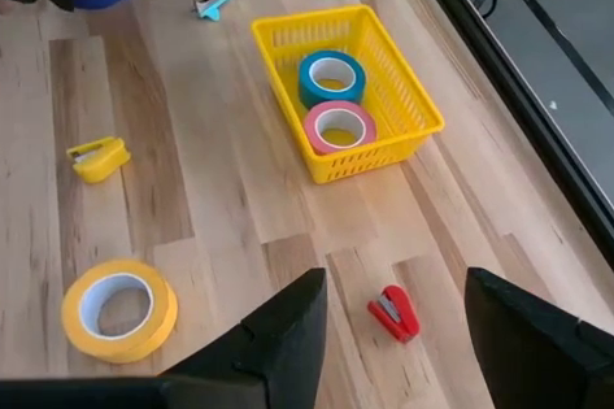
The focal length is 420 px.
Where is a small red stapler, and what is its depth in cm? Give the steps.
Location: (393, 310)
Opposite edges: (380, 295), (418, 332)
Size in pixels = √((418 − 380)² + (332 − 295)²) = 53 px
Real size ≈ 3.6 cm
Distance = focal length × real size / size in pixels = 420 × 3.6 / 53 = 28.5 cm
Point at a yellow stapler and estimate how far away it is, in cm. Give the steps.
Location: (99, 157)
Opposite edges: (95, 141), (107, 177)
Size in pixels = √((107 − 95)² + (177 − 141)²) = 38 px
Real size ≈ 2.9 cm
Distance = focal length × real size / size in pixels = 420 × 2.9 / 38 = 32.1 cm
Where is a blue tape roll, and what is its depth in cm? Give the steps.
Location: (326, 64)
Opposite edges: (299, 79), (365, 79)
Size in pixels = 365 − 299 = 66 px
Real size ≈ 5.8 cm
Distance = focal length × real size / size in pixels = 420 × 5.8 / 66 = 36.9 cm
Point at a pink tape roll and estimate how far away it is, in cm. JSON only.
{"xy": [335, 114], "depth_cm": 35.8}
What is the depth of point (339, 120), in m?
0.362
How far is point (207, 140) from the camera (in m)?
0.353
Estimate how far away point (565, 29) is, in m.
2.044
